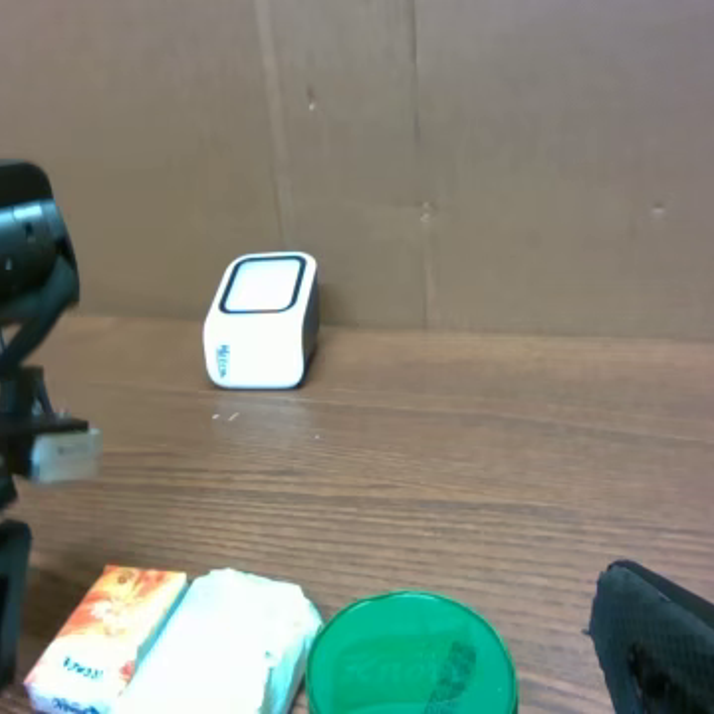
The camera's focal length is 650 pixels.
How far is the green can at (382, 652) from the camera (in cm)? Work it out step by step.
Actual size ≈ 6.2 cm
Edges: (312, 652), (506, 652)
Apparent size = 506 − 312 = 194 px
Distance from the camera = focal length × actual size ÷ apparent size = 650 × 6.2 ÷ 194 = 20.8 cm
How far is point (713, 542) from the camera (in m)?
0.34
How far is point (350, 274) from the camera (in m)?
0.65
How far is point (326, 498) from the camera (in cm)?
41.8
